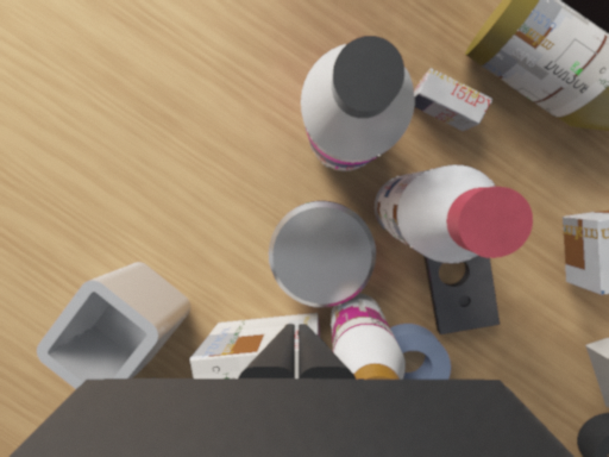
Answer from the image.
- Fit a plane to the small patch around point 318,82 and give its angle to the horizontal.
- Approx. 56°
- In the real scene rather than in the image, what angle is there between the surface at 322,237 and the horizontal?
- Approx. 0°
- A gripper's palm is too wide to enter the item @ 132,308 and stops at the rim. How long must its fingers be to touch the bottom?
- Approx. 50 mm
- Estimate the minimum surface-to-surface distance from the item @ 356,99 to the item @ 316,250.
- Approx. 27 mm
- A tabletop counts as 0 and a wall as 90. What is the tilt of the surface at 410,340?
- Approx. 0°
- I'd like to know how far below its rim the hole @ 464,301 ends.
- Approx. 4 mm
